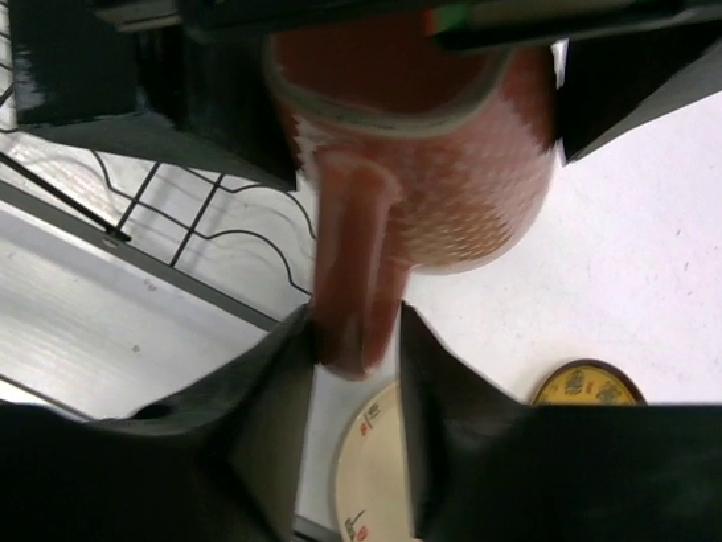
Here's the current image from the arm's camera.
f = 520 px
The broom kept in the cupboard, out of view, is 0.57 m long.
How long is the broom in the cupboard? 0.57 m
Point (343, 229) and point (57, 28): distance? About 0.061 metres.
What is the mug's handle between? The gripper's black fingers
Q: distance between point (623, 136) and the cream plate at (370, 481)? It's about 0.436 metres.
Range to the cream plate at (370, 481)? About 0.365 metres.
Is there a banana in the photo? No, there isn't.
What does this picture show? A robot's gripper is at the handle of a reddish-pink mug above a white surface, with a wire rack on one side and two round, plate-like items below.
